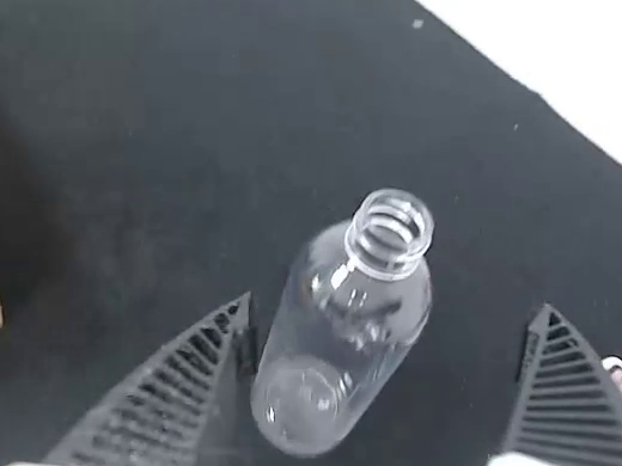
1. Is point [257, 196] more than 20 centimeters from where the picture was taken?
[A] No
[B] Yes
B
2. How far from the camera would you say point [72, 294] is?
[A] 14.5 centimeters
[B] 24.3 centimeters
[C] 8.7 centimeters
[D] 5.2 centimeters
B
3. Which is nearer to the camera, would you say: point [526, 451] or point [416, 388]?
[A] point [416, 388]
[B] point [526, 451]
B
4. Distance from point [414, 32] to point [416, 388]?
[A] 67.4 centimeters
[B] 17.0 centimeters
[C] 26.9 centimeters
[D] 42.6 centimeters
C
5. What's the z-distance of point [2, 92] from the camera?
[A] 29.2 centimeters
[B] 105.0 centimeters
[C] 15.4 centimeters
[D] 55.4 centimeters
A
6. Where along the depth axis is point [455, 141], counting from the camera?
[A] 84.6 centimeters
[B] 54.6 centimeters
[C] 35.2 centimeters
C
